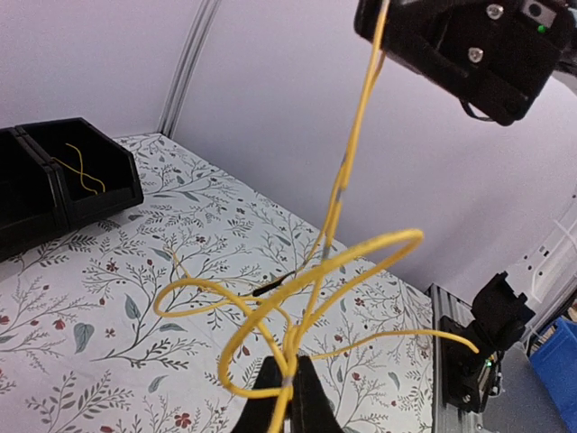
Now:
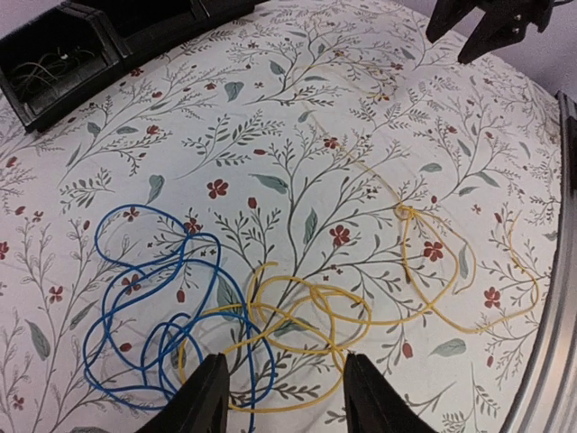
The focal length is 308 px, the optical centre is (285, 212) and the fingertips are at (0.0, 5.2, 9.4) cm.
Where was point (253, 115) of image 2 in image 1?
[101, 377]
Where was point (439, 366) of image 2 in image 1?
out of view
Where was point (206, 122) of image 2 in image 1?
[51, 378]
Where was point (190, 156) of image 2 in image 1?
[34, 423]
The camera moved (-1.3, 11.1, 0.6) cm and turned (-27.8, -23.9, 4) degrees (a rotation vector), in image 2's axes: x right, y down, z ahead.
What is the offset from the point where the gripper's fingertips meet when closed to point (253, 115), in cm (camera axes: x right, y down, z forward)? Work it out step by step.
Match in image 1: (101, 377)
Lens distortion: too large to triangulate
Depth by eye ≈ 27.0 cm
Right of the camera ≈ -2.9 cm
Down from the camera ≈ -8.9 cm
Offset = (right, down, depth) - fingertips = (-2.9, -8.9, 27.0) - (0.0, 5.2, 9.4) = (-2.9, -14.1, 17.6) cm
Between the fingers? no
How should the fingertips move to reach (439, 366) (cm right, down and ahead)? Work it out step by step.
Match in image 1: out of view, so can't triangulate
Depth by eye ≈ 16.8 cm
Right of the camera ≈ 10.1 cm
Down from the camera ≈ 10.1 cm
Offset = (right, down, depth) - fingertips = (10.1, 10.1, 16.8) - (0.0, 5.2, 9.4) = (10.1, 4.9, 7.4) cm
Between the fingers? no
